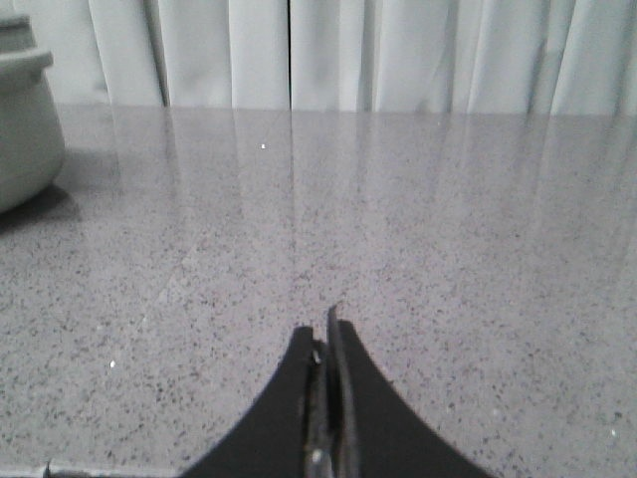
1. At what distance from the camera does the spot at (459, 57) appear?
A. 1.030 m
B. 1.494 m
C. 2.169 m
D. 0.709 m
D
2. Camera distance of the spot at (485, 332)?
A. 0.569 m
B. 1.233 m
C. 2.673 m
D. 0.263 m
D
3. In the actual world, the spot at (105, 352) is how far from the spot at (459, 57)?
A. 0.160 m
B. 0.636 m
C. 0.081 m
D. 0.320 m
B
